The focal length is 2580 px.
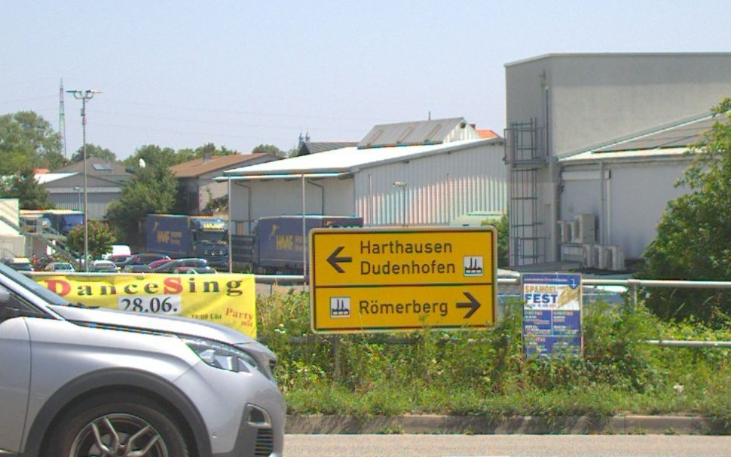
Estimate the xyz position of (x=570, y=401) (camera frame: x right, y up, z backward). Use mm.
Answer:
(1768, -1481, -22305)

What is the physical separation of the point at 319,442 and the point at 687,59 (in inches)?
2326

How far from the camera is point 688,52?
78.1m

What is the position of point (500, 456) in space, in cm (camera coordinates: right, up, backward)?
(99, -166, -1892)

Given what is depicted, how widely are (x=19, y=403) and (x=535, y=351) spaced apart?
12979 mm

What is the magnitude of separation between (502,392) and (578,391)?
2.33ft

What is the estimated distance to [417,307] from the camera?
2509 cm

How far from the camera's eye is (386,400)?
22.1m

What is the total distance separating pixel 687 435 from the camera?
879 inches

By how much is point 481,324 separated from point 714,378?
237 cm

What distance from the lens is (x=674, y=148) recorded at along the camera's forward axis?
2699 inches

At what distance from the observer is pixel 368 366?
22.5m

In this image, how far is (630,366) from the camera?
890 inches

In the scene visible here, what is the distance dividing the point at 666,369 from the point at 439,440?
4762 mm

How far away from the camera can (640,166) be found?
7124cm

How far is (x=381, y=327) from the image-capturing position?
82.0 ft

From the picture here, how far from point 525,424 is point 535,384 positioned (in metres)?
0.34

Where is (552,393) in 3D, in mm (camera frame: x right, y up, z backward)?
(1634, -1428, -22566)
